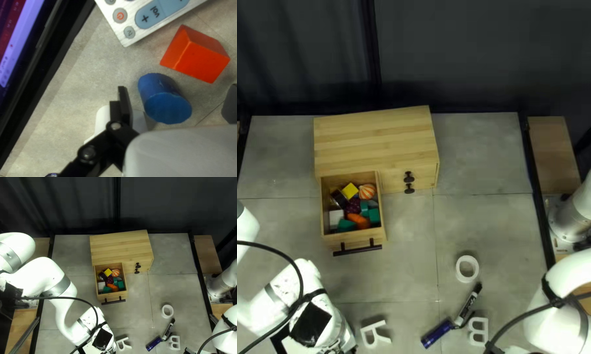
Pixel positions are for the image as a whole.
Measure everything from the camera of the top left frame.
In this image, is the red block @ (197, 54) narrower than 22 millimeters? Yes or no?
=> no
